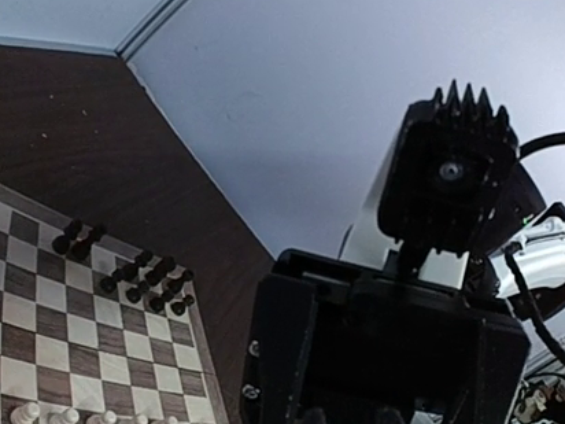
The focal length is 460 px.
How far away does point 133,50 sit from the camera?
34.08 inches

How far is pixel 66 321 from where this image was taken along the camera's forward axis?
364 mm

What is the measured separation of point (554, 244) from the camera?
1.236ft

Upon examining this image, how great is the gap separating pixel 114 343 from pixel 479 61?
27.71 inches

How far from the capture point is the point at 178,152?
79.0 centimetres

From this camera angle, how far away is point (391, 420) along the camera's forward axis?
0.09 metres

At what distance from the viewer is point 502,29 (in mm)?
696

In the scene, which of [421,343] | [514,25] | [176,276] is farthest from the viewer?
[514,25]

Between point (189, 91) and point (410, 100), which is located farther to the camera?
point (189, 91)

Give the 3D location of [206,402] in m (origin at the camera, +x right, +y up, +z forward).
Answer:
(-0.080, -0.190, 0.435)

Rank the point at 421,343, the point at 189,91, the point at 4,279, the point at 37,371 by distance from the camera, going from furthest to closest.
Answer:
the point at 189,91 > the point at 4,279 > the point at 37,371 > the point at 421,343

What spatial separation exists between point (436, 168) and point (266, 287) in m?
0.07

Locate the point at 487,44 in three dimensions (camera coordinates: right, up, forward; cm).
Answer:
(35.2, 29.2, 71.0)

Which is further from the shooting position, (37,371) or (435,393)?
(37,371)

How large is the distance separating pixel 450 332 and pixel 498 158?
0.07 metres

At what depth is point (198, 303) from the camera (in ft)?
1.88

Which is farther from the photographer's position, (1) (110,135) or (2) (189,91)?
(2) (189,91)

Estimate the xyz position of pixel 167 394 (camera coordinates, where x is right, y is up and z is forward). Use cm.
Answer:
(-11.0, -16.9, 40.4)

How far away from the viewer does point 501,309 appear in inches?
6.91

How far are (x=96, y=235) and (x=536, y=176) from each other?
71.1 cm

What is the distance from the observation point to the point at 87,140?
0.59 m

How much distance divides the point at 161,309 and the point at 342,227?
0.46 metres

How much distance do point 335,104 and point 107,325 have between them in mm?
563
